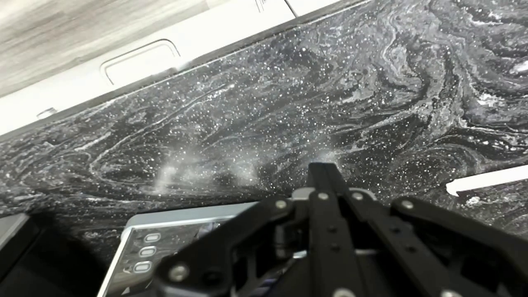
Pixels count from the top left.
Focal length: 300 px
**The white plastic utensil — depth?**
33.4 centimetres

